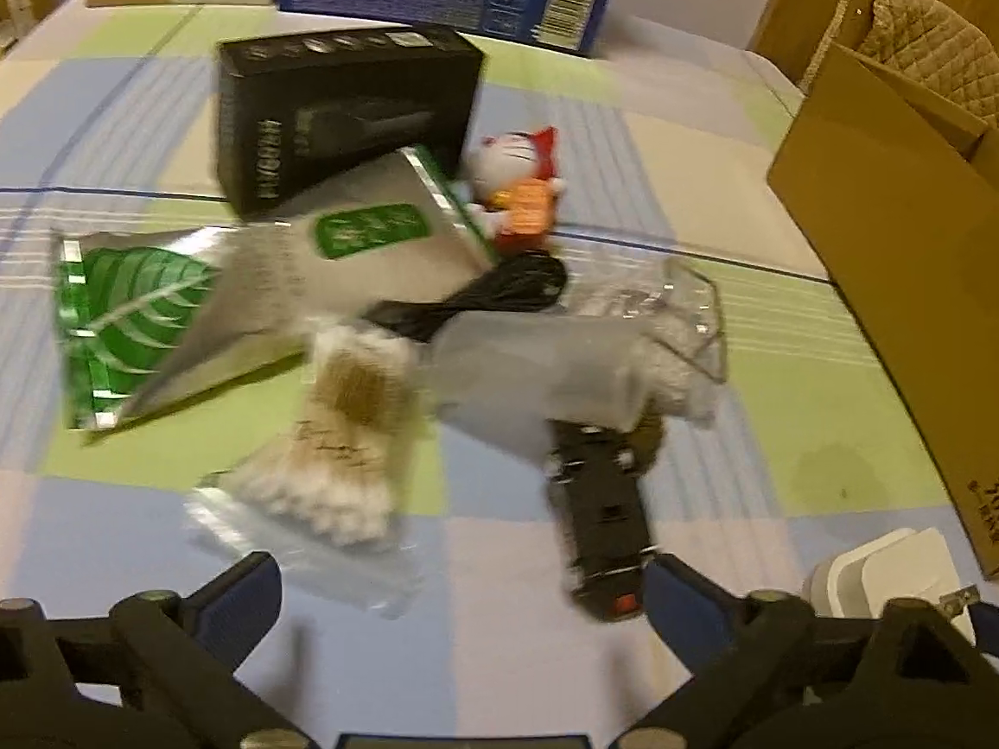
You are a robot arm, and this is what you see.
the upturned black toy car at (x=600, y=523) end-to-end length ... 7cm
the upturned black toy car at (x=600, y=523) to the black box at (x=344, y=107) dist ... 22cm
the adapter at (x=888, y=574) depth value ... 18cm
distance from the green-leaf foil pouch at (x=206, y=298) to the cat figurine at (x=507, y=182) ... 16cm
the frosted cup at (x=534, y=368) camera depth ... 23cm
